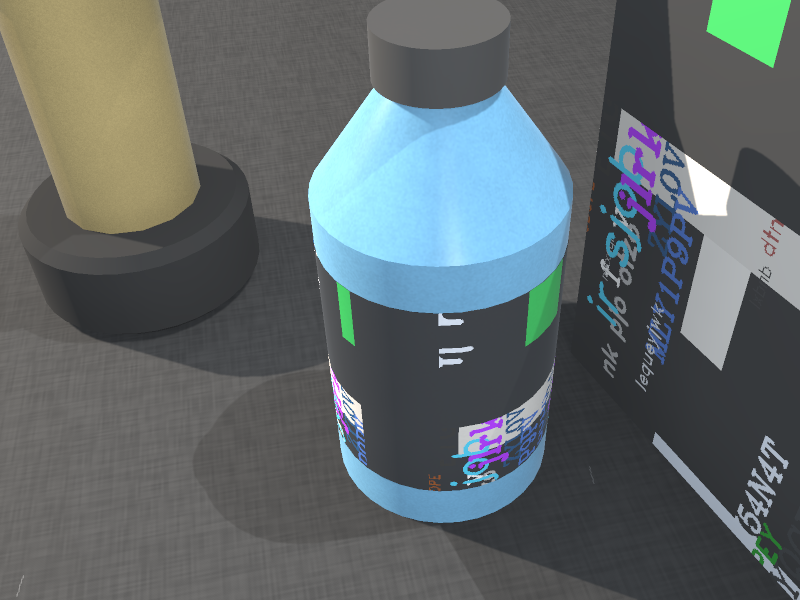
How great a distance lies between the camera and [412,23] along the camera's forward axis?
0.179 m

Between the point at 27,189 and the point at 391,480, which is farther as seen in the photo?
the point at 27,189

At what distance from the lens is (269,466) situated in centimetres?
26.3

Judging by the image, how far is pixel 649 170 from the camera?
0.730ft

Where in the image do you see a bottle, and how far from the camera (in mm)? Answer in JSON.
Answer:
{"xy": [441, 267], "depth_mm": 184}

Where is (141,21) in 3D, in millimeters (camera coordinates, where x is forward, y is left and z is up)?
(262, 78, 84)

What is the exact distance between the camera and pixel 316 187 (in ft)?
0.665

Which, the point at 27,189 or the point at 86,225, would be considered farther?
the point at 27,189

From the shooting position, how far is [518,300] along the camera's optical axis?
197 millimetres

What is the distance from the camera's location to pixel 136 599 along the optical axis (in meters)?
0.232

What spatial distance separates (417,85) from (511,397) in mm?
84

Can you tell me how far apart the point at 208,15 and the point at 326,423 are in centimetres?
33.4

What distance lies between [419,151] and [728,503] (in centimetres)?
13.4

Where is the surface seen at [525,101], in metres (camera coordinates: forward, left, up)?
(0.426, -0.062, 0.098)

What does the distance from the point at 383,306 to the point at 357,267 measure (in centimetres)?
1.1

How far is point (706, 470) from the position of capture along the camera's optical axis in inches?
9.51

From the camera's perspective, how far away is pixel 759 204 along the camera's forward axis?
190 millimetres

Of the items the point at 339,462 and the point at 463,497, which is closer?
the point at 463,497
